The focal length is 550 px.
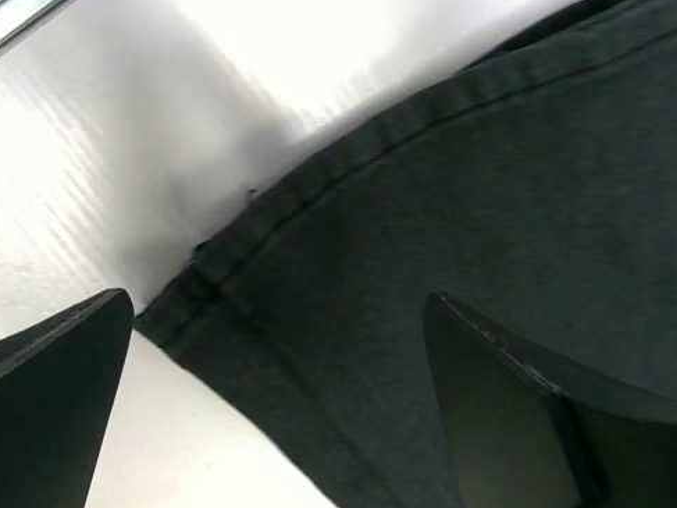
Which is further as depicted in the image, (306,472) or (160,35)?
(306,472)

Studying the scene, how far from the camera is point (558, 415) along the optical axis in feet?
0.256

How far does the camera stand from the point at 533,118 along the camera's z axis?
8.43 inches

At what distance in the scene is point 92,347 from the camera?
119 mm

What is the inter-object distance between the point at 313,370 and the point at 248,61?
0.126 meters

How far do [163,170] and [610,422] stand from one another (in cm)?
16.7

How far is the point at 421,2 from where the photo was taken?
198mm

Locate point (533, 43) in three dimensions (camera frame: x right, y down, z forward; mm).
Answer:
(74, -80, 209)

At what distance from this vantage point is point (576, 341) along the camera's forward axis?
257mm

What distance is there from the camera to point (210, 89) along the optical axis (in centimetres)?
18.8

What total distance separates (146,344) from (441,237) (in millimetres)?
126

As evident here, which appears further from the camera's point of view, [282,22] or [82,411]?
[282,22]

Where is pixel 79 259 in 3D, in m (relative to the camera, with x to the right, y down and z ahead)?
(-0.096, 0.002, 0.195)

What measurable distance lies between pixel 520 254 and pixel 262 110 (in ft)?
0.403

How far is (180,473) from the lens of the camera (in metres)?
0.237

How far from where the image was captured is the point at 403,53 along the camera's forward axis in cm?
20.2

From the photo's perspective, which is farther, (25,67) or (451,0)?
(451,0)

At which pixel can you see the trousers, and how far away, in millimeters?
(526,217), 229 millimeters
